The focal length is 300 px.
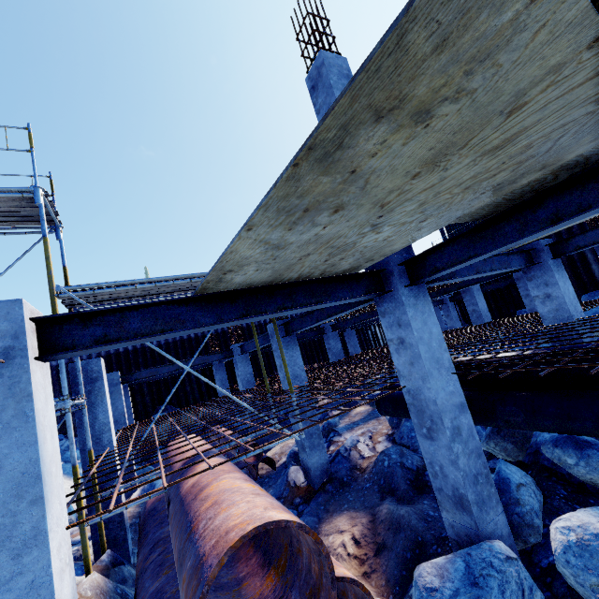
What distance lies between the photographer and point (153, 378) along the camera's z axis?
1622 cm

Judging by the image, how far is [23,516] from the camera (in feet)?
7.36

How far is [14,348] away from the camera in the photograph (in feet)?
8.13

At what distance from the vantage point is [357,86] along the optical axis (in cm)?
115

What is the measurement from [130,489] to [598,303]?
12.2 meters

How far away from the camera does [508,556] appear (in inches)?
147

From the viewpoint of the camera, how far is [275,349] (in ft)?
30.2

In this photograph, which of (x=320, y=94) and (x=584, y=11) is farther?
(x=320, y=94)

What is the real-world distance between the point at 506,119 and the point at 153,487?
13211 mm

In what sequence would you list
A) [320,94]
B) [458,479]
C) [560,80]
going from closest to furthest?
[560,80], [458,479], [320,94]

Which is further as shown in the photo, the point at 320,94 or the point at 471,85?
the point at 320,94

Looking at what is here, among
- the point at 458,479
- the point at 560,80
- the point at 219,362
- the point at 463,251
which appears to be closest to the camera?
the point at 560,80

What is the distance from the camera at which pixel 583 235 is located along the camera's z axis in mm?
6648

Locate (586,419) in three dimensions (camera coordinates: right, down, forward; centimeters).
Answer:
(429, 180, 448)

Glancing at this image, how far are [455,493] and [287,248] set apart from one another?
14.1 feet

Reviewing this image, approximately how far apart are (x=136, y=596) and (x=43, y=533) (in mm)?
3387

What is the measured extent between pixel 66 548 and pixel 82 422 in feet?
15.3

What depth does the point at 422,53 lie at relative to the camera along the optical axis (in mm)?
1082

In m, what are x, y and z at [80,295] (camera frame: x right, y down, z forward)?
(-4.43, -0.08, 6.04)

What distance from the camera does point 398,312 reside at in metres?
4.71

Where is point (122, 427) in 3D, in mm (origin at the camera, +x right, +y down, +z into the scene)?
(-6380, 4596, 10773)

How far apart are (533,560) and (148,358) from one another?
68.7ft
